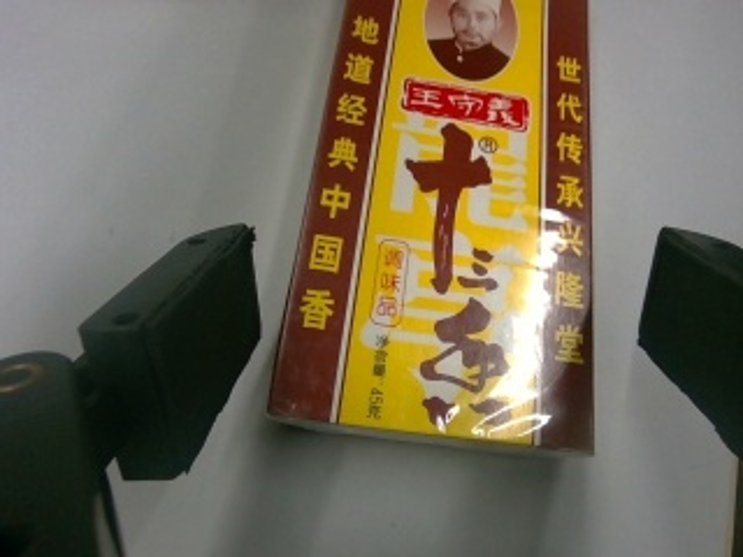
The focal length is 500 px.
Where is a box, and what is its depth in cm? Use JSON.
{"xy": [437, 346], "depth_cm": 9.2}
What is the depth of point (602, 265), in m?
0.129
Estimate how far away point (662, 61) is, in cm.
15.7
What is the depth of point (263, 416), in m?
0.105
